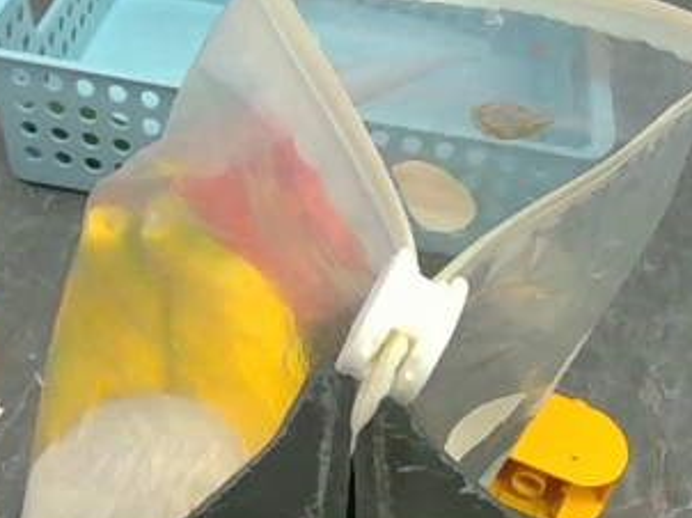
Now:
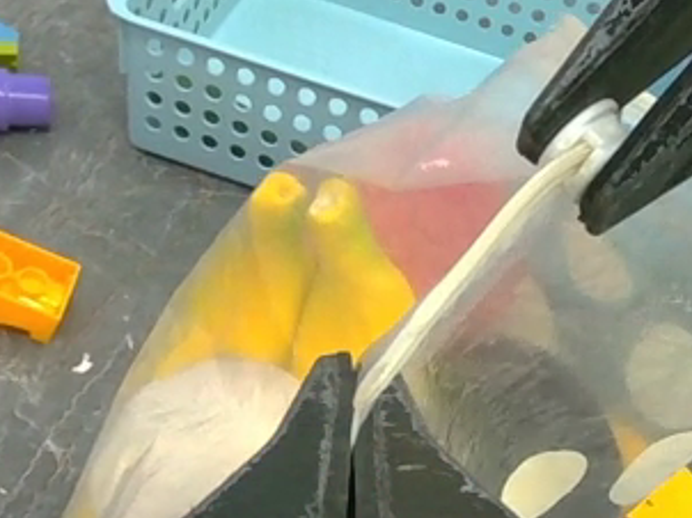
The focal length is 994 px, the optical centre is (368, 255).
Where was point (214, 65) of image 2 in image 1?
[83, 86]
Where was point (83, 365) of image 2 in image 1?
out of view
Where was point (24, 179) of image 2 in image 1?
out of view
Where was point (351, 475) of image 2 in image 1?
on the gripper
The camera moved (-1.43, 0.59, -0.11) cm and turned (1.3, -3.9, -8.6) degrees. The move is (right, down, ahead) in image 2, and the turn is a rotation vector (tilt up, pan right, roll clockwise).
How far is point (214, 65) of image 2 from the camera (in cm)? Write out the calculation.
Match in image 1: (83, 86)
Lens distortion: small
Without the rotation = (83, 86) rotated by (-1.3, 3.9, 8.6) degrees = (182, 77)
Shift in x = 182 - 214 = -32 px
Pixels from centre = 182 - 368 = -186 px
Depth = (focal length * move right - pixels from centre * move ahead) / shift = (994 * (-1.43) - (-186) * (-0.11)) / (-32) = (-1421.42 - 20.46) / (-32) = -1441.88 / (-32) = 45.1 cm
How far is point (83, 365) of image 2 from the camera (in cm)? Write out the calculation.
Match in image 1: out of view, so can't triangulate
Estimated depth ~ 40.7 cm
